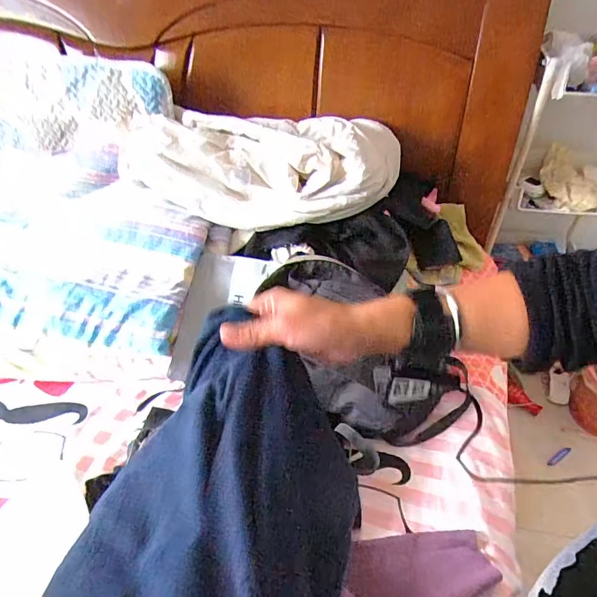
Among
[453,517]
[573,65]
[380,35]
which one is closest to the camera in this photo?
[453,517]

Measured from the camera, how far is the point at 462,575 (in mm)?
588

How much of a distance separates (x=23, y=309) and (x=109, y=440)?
0.29 meters

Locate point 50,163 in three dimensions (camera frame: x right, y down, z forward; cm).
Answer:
(-56.7, -30.8, 101.5)

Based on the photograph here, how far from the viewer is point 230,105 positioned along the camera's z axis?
1.16 meters

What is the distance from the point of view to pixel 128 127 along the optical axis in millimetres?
921

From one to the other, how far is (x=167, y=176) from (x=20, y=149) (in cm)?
43.1

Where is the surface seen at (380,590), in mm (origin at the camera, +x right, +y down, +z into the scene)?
(110, 388, 590)

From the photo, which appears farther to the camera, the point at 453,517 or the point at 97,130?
the point at 97,130

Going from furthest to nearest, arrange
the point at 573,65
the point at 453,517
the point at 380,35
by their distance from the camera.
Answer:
1. the point at 380,35
2. the point at 573,65
3. the point at 453,517

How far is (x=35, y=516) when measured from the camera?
26.84 inches

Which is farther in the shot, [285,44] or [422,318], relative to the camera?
[285,44]

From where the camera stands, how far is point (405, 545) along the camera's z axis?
24.59 inches

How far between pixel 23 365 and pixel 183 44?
30.39 inches

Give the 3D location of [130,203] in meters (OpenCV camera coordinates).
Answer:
(-0.349, -0.197, 0.924)

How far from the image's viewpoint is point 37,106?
1004 millimetres

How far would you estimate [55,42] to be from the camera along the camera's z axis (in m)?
1.05

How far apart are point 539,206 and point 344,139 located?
568mm

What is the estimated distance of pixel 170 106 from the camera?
94.8 cm

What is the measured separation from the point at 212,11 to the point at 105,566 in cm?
102.5

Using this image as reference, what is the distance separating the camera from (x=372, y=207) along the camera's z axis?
0.92m

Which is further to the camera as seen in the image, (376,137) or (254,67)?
(254,67)

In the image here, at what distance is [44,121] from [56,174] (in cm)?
13.5
